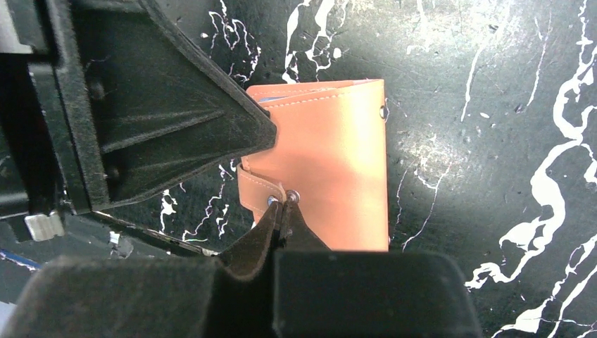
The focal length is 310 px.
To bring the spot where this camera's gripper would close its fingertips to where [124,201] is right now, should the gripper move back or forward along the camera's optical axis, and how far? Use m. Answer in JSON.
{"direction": "back", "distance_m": 0.047}

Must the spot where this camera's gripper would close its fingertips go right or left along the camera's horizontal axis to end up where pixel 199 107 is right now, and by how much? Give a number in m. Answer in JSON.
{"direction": "left", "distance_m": 0.029}

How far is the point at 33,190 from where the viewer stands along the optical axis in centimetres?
8.1

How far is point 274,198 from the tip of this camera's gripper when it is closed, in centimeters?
1.2

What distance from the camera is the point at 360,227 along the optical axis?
0.164m

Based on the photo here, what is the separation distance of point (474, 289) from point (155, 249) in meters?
0.219

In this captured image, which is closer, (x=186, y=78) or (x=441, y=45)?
(x=186, y=78)

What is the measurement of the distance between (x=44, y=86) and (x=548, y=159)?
0.669 feet

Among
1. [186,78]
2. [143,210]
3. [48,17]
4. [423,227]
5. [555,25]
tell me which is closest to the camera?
[48,17]

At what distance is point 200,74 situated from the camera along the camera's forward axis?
4.16 inches

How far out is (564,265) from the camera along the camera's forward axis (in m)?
0.170

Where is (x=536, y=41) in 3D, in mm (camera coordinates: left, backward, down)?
(-107, -136, -59)

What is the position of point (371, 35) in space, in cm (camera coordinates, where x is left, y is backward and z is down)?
(-3.5, -14.8, -6.7)

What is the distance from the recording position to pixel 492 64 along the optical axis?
5.62 inches

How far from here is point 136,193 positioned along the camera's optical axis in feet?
0.348

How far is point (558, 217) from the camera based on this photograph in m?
0.161

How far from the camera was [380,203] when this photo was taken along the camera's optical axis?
0.540 ft

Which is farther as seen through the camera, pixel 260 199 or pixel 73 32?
pixel 260 199

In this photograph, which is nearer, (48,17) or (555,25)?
(48,17)

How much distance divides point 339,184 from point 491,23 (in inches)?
4.01

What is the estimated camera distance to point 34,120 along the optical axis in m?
0.083

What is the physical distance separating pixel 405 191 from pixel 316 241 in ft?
0.322

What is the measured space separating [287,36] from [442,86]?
0.268ft

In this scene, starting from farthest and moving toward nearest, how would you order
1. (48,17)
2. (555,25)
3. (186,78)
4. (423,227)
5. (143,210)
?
(143,210) > (423,227) > (555,25) > (186,78) > (48,17)

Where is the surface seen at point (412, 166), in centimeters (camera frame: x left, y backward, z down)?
(-6.2, -16.7, -0.3)

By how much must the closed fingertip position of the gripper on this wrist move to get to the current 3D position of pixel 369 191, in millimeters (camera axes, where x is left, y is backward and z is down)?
(-44, -10, -8)

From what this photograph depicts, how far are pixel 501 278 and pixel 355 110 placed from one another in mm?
136
